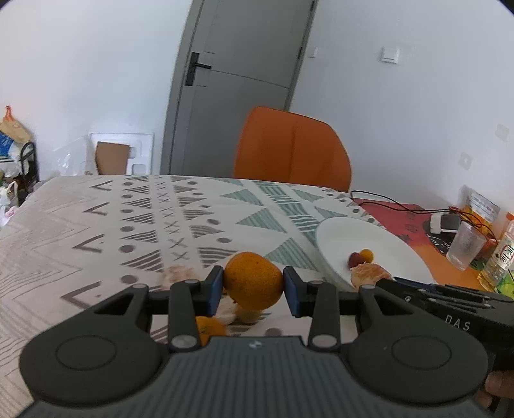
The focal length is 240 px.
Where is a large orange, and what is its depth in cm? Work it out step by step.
Pixel: (252, 280)
Edge pixels: (235, 301), (269, 262)
Span in pixels = sqrt((269 - 235)^2 + (301 - 262)^2) = 52 px
Real span: about 3.1 cm
Depth = focal length * real span / span in pixels = 240 * 3.1 / 52 = 14.3 cm
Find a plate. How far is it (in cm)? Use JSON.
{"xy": [340, 237], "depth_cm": 35.9}
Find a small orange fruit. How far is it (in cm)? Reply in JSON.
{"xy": [209, 327], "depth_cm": 16.1}
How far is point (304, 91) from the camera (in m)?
1.511
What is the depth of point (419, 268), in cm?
31.1
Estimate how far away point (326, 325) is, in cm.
6.8
